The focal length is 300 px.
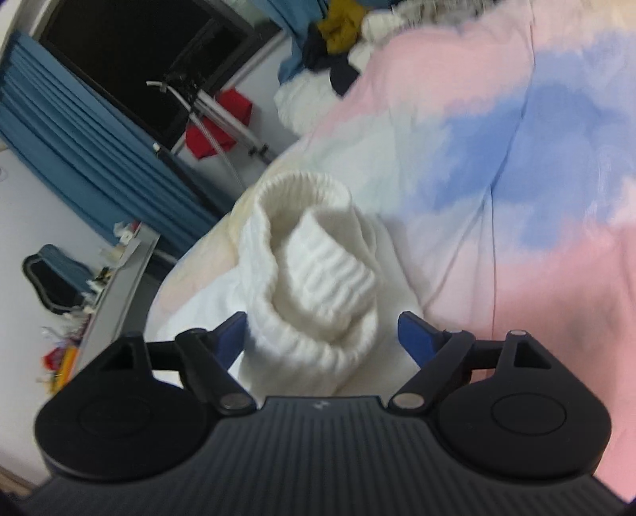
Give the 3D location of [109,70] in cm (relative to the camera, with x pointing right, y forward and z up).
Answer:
(-136.6, 126.3, 112.7)

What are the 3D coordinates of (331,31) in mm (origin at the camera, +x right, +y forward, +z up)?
(27, 960, 864)

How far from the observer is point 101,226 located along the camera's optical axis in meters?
1.774

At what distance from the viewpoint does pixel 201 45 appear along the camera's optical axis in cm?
133.3

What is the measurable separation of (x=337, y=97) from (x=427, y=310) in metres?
0.916

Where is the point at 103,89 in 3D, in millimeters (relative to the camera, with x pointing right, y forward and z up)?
(-1436, 1318, 1027)

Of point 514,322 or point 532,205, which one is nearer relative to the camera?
point 514,322

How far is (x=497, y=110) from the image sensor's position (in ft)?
0.854

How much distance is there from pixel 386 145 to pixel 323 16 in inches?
47.75

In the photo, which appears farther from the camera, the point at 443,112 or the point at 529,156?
the point at 443,112

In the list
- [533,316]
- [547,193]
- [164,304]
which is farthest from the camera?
[164,304]

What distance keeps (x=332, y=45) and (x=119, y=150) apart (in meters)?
1.400

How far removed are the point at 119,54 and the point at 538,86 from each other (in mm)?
2086

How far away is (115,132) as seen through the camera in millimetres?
1353

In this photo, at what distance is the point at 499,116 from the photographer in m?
0.258

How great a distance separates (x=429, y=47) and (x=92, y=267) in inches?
87.02

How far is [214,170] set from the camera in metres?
1.678

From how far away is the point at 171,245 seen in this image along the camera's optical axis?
1948 millimetres

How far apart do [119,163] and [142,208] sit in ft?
1.185

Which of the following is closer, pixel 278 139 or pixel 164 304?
pixel 164 304

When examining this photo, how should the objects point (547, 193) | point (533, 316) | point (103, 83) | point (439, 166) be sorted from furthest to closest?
point (103, 83)
point (439, 166)
point (547, 193)
point (533, 316)

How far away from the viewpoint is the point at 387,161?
349 millimetres

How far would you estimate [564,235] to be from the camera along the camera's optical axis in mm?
155
